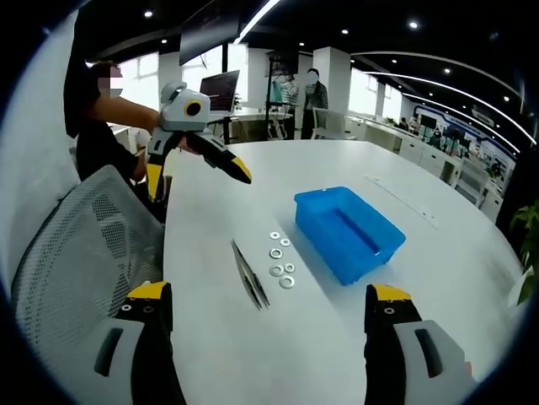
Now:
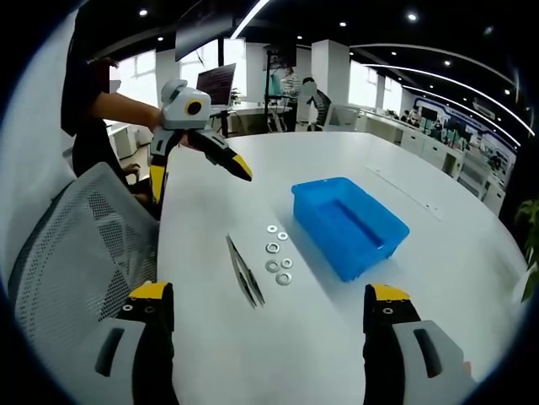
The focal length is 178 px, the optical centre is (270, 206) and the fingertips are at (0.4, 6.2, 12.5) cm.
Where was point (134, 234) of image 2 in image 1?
[137, 236]
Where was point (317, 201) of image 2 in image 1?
[318, 209]
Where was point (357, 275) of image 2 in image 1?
[356, 279]
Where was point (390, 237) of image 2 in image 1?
[387, 244]
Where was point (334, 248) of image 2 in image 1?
[335, 254]
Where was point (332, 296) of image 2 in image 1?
[332, 299]
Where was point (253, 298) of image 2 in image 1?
[258, 300]
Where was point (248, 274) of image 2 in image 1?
[253, 278]
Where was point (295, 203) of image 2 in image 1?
[297, 211]
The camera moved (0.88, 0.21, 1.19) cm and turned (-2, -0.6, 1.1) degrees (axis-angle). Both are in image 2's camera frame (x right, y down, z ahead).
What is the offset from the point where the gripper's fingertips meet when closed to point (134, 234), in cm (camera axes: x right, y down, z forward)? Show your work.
Same point in image 1: (137, 236)
Lens distortion: too large to triangulate
Depth: about 22.5 cm
Right of the camera: about -22.3 cm
Down from the camera: about 4.7 cm
From the fingertips = (right, down, depth) - fingertips = (-22.3, 4.7, 22.5) - (0.4, 6.2, 12.5) = (-22.7, -1.5, 10.0) cm
Would closing now pinch that exact spot? no
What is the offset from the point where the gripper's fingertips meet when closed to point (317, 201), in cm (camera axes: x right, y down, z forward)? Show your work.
Same point in image 1: (318, 209)
Lens distortion: small
With the camera's turn undone = (318, 209) rotated by (2, 0.6, -1.1) degrees = (320, 202)
Parallax in x = 320 - 317 = 3 px, too small to triangulate
Depth: about 31.1 cm
Right of the camera: about 8.4 cm
Down from the camera: about -0.9 cm
From the fingertips = (right, down, depth) - fingertips = (8.4, -0.9, 31.1) - (0.4, 6.2, 12.5) = (8.0, -7.1, 18.6) cm
Would closing now pinch that exact spot? no
